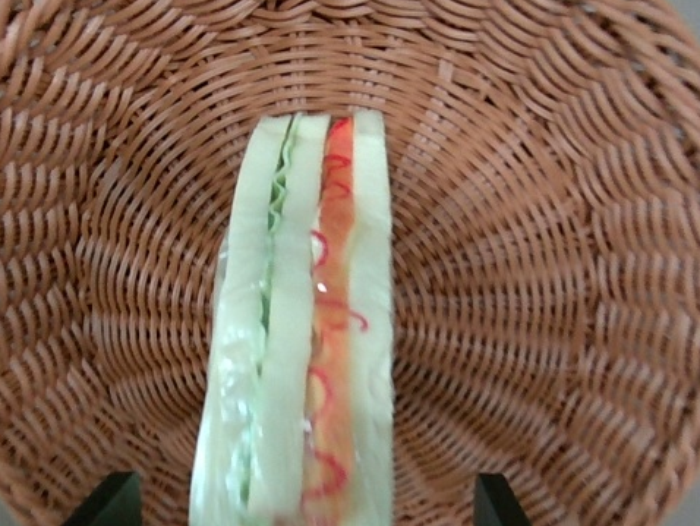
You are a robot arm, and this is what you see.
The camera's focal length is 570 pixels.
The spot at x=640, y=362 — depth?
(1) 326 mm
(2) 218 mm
2
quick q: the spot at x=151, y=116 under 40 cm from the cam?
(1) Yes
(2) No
1
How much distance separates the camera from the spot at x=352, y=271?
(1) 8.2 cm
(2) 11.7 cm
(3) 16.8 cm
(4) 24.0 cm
3
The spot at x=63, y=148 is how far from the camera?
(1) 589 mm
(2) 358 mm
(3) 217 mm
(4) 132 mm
3
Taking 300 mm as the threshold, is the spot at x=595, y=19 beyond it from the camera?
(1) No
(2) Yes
1
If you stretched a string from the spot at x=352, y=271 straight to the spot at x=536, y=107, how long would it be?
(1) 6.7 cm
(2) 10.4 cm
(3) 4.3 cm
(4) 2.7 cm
2
